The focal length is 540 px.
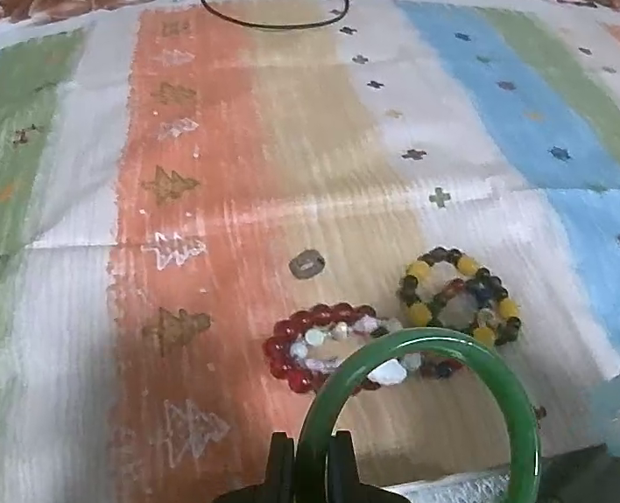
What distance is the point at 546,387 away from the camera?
0.286 meters

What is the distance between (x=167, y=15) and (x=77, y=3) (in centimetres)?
16.8

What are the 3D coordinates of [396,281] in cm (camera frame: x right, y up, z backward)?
(5.4, -1.8, -33.6)

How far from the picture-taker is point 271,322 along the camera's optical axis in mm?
309

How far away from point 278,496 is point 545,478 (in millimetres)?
172

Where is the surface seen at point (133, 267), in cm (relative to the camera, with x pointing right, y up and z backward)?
(-11.2, -0.8, -33.0)

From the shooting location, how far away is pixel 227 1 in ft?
2.034

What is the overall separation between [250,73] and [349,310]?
0.944 feet

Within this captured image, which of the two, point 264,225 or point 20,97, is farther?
point 20,97

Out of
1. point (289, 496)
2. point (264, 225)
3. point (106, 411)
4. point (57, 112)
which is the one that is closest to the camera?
point (289, 496)

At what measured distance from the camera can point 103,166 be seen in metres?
0.400

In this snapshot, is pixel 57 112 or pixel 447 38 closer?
pixel 57 112

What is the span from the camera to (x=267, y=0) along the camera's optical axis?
2.045 feet

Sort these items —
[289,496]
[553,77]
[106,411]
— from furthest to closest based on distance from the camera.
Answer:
[553,77] → [106,411] → [289,496]

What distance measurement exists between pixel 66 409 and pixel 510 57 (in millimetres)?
565

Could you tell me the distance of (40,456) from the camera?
0.787ft

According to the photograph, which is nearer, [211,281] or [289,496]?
[289,496]

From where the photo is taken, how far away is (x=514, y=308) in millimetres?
321

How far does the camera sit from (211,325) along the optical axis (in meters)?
0.304

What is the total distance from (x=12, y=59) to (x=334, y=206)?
0.454 metres

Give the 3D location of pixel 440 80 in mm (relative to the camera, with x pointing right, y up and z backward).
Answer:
(129, 174, -509)

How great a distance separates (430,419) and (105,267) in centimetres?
22.0

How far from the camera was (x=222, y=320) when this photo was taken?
306mm
